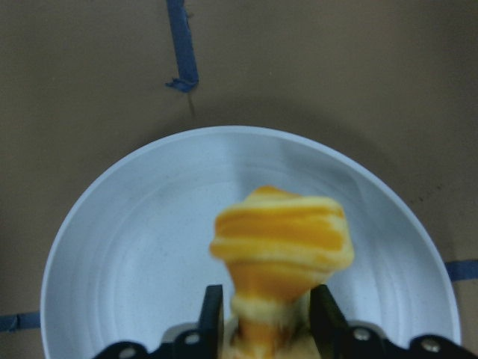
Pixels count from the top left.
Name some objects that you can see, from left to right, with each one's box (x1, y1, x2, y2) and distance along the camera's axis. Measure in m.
blue tape strip: [0, 312, 40, 332], 0.216 m
white plate: [41, 126, 460, 359], 0.193 m
blue tape strip: [166, 0, 199, 93], 0.185 m
blue tape strip: [445, 260, 478, 281], 0.171 m

